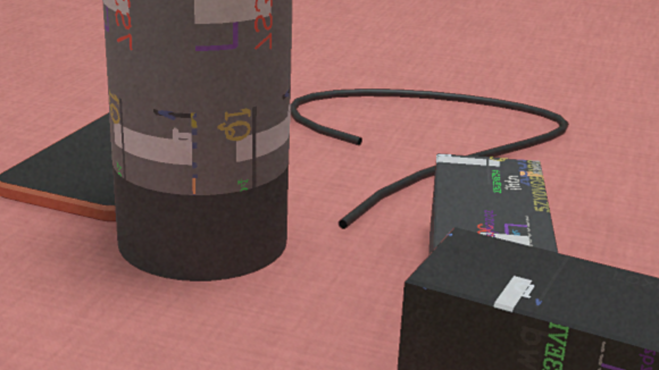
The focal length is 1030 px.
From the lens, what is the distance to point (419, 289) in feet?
0.856

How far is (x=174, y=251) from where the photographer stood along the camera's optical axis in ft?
1.393

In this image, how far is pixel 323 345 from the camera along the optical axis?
38.9cm

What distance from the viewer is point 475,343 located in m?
0.259

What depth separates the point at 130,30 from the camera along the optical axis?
0.393m

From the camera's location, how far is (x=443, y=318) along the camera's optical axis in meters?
0.261

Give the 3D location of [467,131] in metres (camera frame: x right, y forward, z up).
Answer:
(0.080, 0.600, 0.031)

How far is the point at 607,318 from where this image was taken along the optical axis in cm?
24.8

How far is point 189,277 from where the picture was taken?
0.429m

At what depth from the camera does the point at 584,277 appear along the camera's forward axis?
266mm
